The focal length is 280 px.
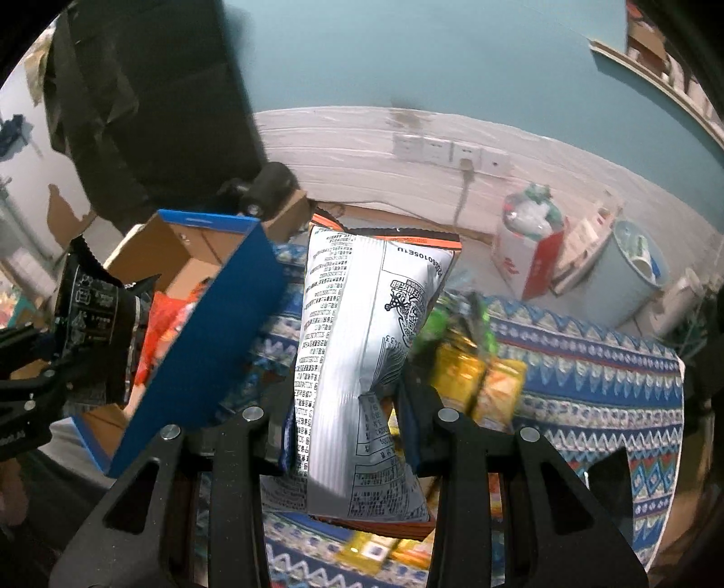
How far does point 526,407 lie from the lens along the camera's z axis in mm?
245

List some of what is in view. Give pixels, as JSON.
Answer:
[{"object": "pale bin", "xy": [625, 271]}]

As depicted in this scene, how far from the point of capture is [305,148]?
871 millimetres

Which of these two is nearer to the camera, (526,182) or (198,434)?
(198,434)

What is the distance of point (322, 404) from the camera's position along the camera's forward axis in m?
0.08

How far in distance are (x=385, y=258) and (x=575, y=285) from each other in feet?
2.96

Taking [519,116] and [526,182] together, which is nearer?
[519,116]

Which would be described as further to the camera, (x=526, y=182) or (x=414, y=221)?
(x=414, y=221)

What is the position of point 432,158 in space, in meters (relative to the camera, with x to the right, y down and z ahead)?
(0.242, -0.395, 0.730)

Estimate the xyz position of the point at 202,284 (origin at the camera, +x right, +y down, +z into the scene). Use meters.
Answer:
(-0.199, -0.012, 0.341)

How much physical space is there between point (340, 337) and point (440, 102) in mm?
756

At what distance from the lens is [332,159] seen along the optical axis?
0.87 m

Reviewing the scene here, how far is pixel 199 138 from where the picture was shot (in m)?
0.66

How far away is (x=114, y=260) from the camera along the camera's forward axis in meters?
0.30

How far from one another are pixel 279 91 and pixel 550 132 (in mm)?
816

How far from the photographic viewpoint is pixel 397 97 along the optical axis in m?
0.62

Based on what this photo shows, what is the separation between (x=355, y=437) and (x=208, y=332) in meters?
0.22

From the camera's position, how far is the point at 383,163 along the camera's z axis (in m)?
0.81
